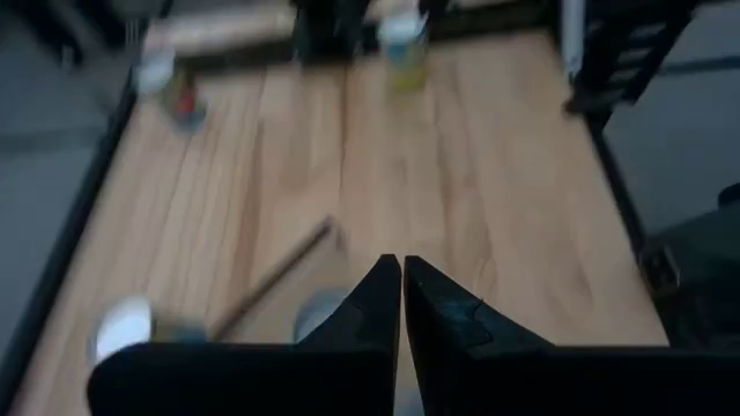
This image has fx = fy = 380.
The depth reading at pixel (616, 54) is 25.4 inches.
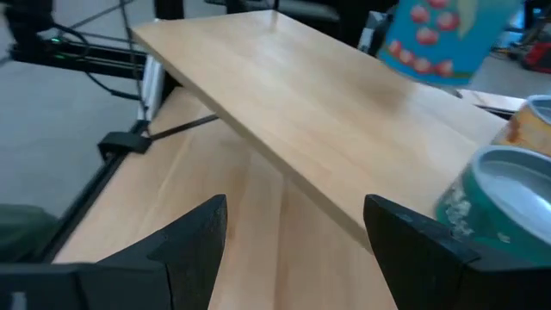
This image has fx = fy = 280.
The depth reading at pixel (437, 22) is 6.6 inches.
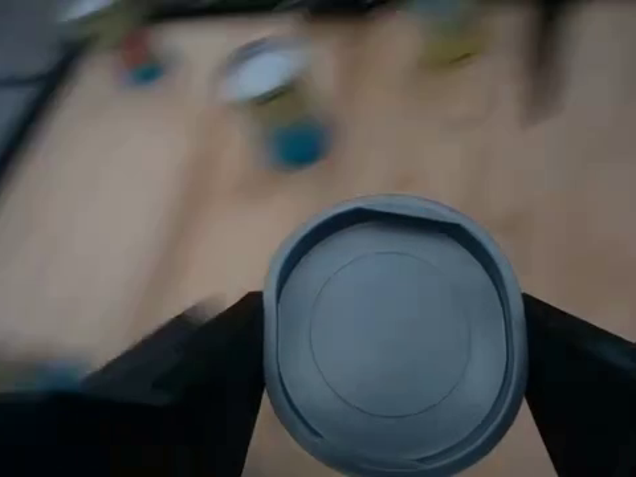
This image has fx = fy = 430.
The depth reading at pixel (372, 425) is 3.7 inches.
